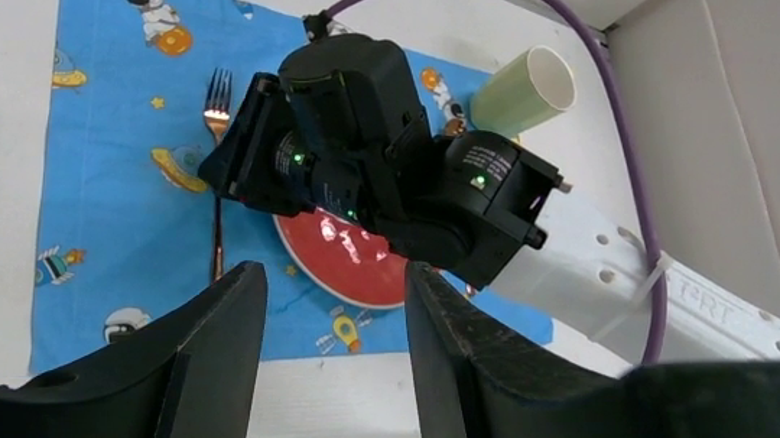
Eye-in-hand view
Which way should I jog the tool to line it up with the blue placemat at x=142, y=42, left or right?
Looks like left.
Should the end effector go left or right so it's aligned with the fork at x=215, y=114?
The answer is left.
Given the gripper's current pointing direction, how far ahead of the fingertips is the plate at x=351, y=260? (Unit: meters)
Around 0.224 m to go.
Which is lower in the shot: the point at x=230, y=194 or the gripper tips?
In the shot, the gripper tips appear lower than the point at x=230, y=194.
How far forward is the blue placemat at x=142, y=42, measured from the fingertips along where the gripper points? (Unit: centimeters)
35.7 cm in the pointing direction.
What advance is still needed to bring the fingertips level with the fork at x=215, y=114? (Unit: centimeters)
Looks like 31.7 cm.
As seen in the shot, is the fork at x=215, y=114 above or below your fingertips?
In the shot, the fork at x=215, y=114 is above the fingertips.
